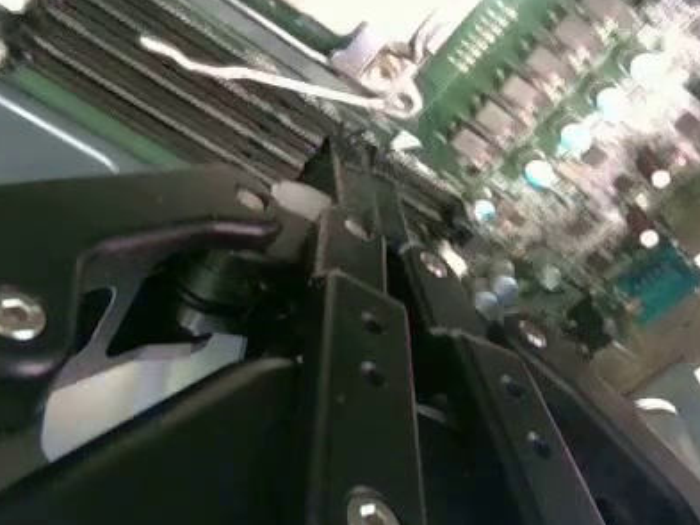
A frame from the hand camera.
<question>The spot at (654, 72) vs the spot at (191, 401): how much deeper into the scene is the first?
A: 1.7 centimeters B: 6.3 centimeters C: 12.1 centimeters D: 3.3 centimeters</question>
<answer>C</answer>
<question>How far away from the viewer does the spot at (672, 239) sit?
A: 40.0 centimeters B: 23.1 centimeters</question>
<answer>B</answer>
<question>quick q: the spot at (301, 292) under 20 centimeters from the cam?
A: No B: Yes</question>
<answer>B</answer>
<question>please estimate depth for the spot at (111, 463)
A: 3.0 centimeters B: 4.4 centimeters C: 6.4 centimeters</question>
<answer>C</answer>
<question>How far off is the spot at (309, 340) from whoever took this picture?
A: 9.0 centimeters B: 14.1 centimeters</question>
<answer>A</answer>
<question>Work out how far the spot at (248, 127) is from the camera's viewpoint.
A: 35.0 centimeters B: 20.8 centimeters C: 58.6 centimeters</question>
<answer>B</answer>
